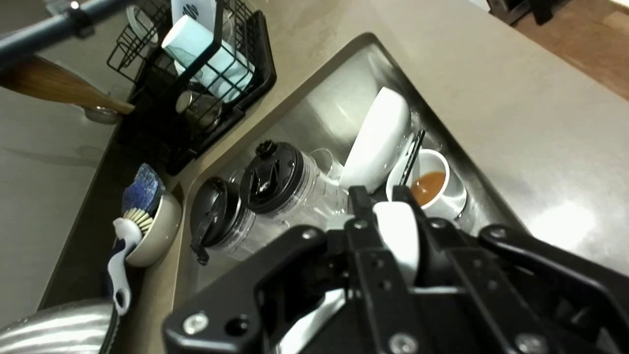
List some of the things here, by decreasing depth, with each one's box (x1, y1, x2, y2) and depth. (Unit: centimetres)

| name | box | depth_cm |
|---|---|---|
| black dish rack | [107, 0, 277, 175] | 60.2 |
| stainless steel sink | [197, 36, 523, 290] | 57.0 |
| blue sponge | [122, 163, 165, 216] | 56.1 |
| beige bowl | [126, 192, 182, 267] | 54.5 |
| wooden spoon | [0, 56, 135, 115] | 50.3 |
| clear plastic bottle | [190, 177, 287, 265] | 46.0 |
| clear plastic bottle | [241, 141, 348, 229] | 41.2 |

